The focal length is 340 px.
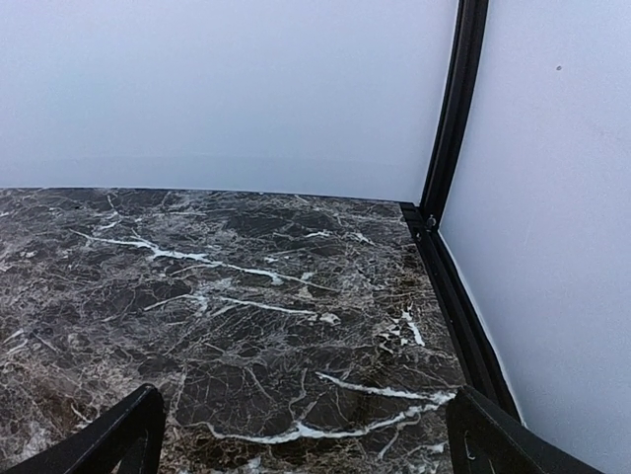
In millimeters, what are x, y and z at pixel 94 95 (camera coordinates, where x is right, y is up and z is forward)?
(-312, 209, 400)

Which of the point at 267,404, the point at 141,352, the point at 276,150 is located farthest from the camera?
the point at 276,150

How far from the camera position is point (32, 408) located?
6.61 inches

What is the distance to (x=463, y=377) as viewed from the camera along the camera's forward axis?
22.7cm

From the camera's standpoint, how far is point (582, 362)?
6.94 inches

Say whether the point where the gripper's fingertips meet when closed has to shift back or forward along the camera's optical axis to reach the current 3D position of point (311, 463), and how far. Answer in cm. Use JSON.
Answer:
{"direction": "forward", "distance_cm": 8.0}

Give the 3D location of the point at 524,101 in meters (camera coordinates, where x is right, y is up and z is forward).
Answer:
(0.216, 0.135, 0.268)

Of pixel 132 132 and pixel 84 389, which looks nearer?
pixel 84 389

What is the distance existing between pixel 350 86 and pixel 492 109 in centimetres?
18.1

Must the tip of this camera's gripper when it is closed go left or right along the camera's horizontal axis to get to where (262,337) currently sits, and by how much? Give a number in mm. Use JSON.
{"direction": "left", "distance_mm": 34}

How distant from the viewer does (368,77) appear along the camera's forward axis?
399 millimetres

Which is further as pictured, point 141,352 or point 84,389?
point 141,352

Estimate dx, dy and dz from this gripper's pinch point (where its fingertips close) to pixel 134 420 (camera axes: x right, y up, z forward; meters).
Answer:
(-0.046, 0.003, -0.020)

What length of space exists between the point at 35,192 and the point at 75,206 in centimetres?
13.3

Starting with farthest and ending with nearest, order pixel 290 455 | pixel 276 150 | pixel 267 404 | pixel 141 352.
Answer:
pixel 276 150
pixel 141 352
pixel 267 404
pixel 290 455

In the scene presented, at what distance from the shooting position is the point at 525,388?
23.4cm

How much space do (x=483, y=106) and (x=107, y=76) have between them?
1.651 feet

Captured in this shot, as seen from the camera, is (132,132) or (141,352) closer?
(141,352)

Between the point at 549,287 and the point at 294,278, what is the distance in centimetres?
23.0

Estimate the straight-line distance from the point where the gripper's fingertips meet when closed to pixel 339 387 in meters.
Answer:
0.140

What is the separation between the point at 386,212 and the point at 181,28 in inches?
14.30

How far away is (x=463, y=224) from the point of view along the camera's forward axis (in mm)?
401

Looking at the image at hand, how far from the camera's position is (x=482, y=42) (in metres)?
0.337

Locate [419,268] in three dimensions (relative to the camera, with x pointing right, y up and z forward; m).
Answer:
(0.119, -0.032, 0.341)

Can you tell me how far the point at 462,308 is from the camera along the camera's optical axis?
1.116ft

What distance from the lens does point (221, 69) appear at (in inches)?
15.44

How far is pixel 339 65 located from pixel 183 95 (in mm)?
210
